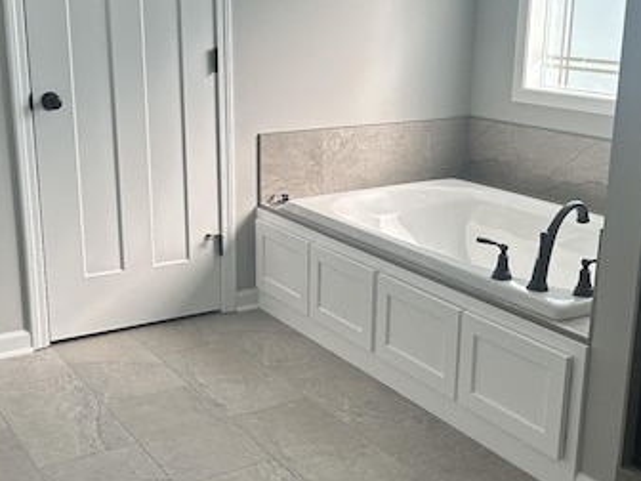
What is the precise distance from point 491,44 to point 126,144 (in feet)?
5.69

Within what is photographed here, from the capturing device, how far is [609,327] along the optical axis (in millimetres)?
2431

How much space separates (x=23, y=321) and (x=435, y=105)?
6.75ft

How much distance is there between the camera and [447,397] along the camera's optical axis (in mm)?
3057

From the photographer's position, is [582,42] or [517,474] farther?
[582,42]

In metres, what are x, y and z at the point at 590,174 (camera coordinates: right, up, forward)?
(1.10, 0.27, 3.86)

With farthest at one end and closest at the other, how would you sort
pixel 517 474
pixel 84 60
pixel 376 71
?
pixel 376 71
pixel 84 60
pixel 517 474

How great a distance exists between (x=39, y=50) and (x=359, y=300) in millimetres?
1469

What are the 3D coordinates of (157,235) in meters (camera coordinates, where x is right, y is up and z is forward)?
(-0.67, 0.02, 3.85)

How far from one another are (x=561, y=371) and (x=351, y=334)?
3.60 ft

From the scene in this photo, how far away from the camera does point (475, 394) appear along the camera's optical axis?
2.92 m

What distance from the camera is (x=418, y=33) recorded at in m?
4.24

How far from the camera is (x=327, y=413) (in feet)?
10.4

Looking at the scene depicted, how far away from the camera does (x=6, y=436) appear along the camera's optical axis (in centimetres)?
298

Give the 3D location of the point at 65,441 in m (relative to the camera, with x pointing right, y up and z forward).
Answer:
(-0.80, -0.63, 2.95)

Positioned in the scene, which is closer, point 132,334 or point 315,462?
point 315,462

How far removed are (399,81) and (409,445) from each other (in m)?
1.89

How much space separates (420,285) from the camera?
10.3 feet

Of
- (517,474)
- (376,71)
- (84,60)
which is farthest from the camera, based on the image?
(376,71)

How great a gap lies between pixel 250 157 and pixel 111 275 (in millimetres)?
758

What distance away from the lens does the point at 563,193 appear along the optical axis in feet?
13.1

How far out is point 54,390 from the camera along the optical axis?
3.32m

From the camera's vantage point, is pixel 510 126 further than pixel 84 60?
Yes
